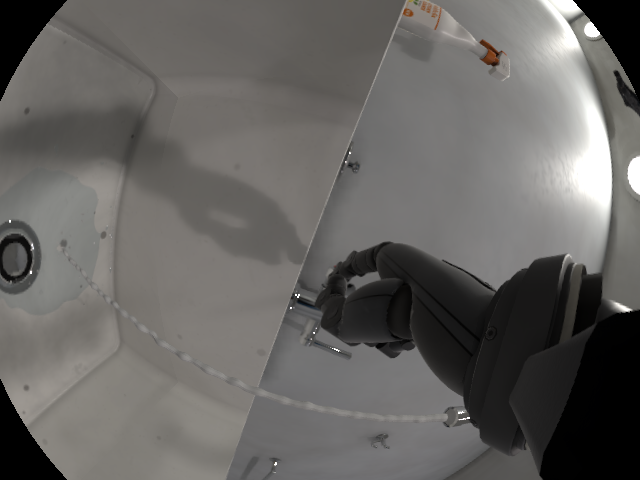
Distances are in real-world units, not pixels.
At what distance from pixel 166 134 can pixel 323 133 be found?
215 millimetres

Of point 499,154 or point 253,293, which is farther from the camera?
point 499,154

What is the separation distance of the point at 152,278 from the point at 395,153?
45.3cm

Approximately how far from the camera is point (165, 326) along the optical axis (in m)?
0.25

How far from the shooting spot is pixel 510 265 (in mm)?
367

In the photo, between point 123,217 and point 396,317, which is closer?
point 396,317

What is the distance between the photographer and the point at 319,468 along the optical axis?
51.0 cm

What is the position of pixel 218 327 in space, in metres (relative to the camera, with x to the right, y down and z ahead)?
(-0.143, 0.123, 0.255)

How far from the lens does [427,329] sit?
0.193 ft

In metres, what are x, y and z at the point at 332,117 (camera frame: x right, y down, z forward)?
(0.014, -0.142, 0.214)

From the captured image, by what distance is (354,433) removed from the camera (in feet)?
1.49

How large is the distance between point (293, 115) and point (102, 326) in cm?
47.8

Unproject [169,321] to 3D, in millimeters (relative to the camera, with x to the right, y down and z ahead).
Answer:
(-235, 127, 252)

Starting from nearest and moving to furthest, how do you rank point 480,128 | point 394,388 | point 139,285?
point 139,285
point 480,128
point 394,388

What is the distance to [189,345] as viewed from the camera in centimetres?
26.0

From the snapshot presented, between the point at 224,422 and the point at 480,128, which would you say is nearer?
the point at 224,422

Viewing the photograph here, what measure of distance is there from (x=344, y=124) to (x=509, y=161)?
44.2 cm

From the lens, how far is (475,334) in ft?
0.14

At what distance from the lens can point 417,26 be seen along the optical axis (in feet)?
0.61

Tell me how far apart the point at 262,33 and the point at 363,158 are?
0.27 m

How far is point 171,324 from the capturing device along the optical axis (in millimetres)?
253

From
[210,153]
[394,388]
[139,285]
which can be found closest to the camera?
[210,153]

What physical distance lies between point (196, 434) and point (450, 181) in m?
0.66
